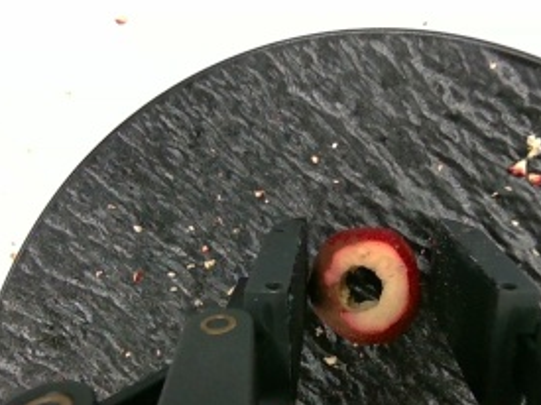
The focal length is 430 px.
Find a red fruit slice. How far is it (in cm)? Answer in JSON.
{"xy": [364, 262], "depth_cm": 10.2}
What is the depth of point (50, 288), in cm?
11.9
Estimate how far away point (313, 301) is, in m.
0.097
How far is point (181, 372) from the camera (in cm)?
5.6
